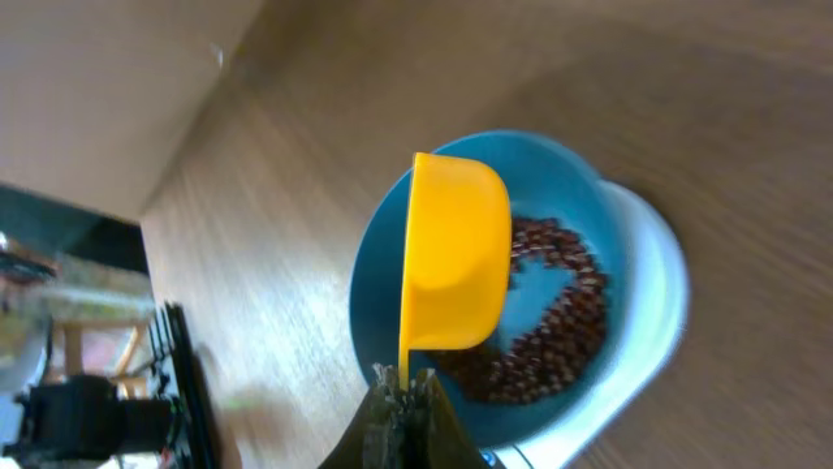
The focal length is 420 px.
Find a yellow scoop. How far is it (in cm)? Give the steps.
Pixel: (458, 236)
Endpoints: (450, 347), (464, 159)
Span in the image = sqrt((464 - 450)^2 + (347 - 159)^2) = 189 px
Real span ≈ 5.5 cm
Depth = focal length * real span / span in the image = 420 * 5.5 / 189 = 12.2 cm
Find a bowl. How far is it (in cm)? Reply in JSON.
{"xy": [551, 181], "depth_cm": 24.8}
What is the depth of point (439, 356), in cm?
28.3
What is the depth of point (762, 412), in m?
0.210
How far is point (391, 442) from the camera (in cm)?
6.8
